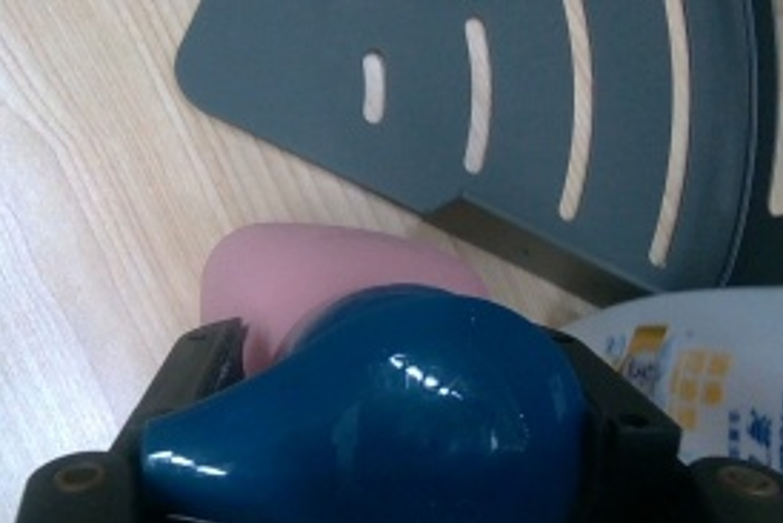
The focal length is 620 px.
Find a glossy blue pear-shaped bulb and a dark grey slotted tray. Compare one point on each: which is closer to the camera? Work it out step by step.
Glossy blue pear-shaped bulb: pixel (384, 458), depth ≈ 7.5 cm
Dark grey slotted tray: pixel (272, 55), depth ≈ 21.7 cm
Compare the depths: 7.5 < 21.7
Closer to the camera: glossy blue pear-shaped bulb
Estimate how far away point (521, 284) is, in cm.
23.3
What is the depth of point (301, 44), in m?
0.22
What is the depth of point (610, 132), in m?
0.23
